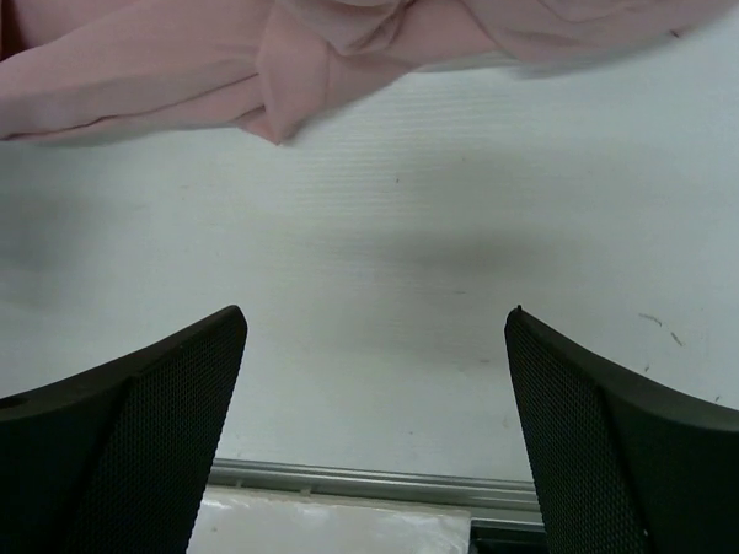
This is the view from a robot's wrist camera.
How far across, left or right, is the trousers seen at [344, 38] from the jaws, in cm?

1.9 to the left

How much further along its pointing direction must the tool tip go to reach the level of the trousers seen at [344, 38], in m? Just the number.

0.153

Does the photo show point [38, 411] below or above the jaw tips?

below

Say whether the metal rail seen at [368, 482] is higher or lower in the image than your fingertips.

lower

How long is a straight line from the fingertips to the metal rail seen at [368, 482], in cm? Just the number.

26.9

